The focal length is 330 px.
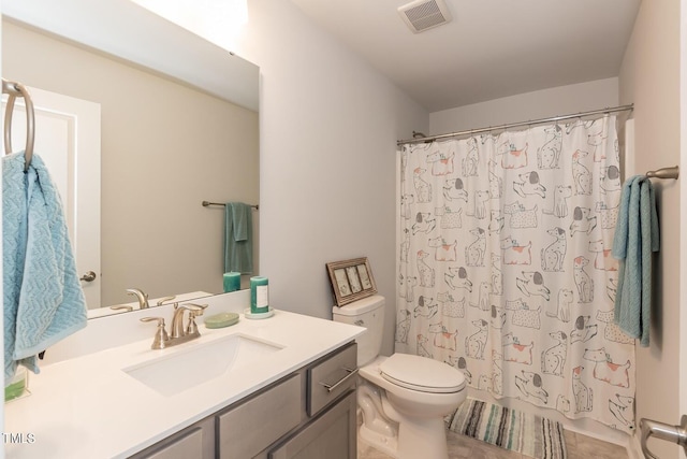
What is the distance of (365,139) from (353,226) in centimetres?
61

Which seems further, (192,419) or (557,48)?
(557,48)

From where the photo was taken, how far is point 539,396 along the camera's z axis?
204cm

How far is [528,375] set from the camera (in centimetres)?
208

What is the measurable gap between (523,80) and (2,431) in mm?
3039

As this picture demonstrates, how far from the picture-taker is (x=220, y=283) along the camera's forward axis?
4.47 feet

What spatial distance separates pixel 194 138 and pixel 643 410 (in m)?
2.38

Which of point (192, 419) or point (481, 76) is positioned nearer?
point (192, 419)

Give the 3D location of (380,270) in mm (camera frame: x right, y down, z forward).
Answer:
(272, 300, 2393)

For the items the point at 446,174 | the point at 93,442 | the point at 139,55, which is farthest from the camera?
the point at 446,174

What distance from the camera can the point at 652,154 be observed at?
1.38m

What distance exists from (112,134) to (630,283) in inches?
76.7

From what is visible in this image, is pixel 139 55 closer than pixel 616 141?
Yes

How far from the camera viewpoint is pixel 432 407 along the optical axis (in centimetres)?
154

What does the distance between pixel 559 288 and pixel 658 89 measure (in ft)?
3.81

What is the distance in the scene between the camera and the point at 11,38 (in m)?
0.87

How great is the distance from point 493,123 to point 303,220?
6.86ft

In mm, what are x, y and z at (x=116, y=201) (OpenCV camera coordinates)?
(-737, -91, 1057)

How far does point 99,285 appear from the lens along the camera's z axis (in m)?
1.04

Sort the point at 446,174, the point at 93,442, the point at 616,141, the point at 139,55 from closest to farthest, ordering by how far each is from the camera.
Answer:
1. the point at 93,442
2. the point at 139,55
3. the point at 616,141
4. the point at 446,174

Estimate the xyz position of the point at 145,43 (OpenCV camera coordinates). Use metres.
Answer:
(-0.69, -0.64, 1.13)

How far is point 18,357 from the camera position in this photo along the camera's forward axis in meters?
0.53

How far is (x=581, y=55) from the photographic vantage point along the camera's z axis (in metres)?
2.08
